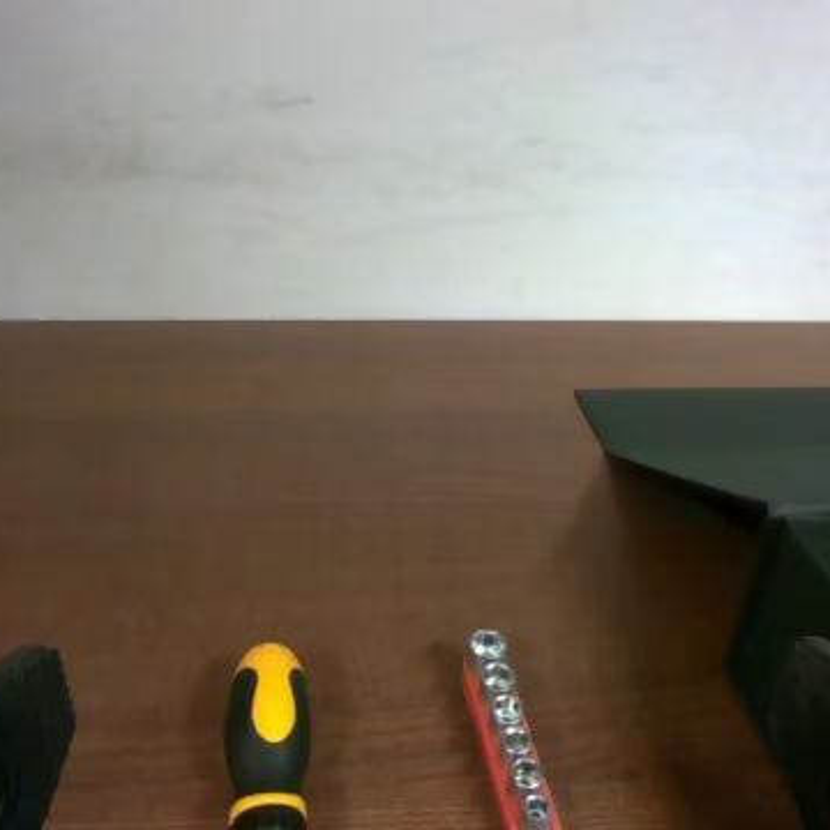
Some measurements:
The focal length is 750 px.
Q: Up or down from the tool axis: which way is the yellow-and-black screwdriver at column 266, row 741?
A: down
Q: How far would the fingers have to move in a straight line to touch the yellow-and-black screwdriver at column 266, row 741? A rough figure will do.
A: about 18 cm
